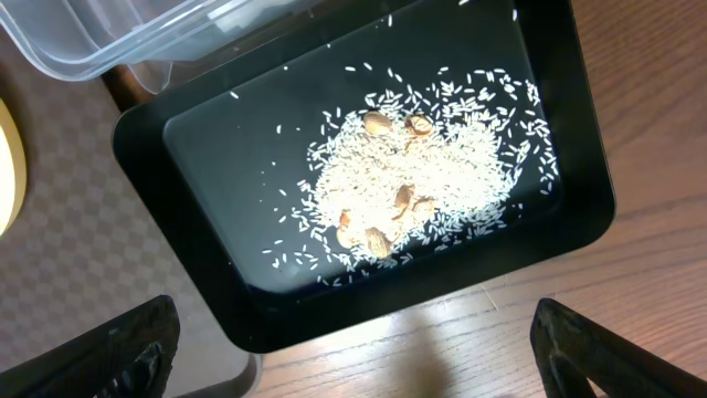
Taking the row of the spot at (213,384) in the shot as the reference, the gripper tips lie above it.
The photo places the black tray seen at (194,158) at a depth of 0.26m.
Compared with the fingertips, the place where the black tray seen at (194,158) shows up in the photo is higher.
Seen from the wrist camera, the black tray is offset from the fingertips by 0.11m to the left.
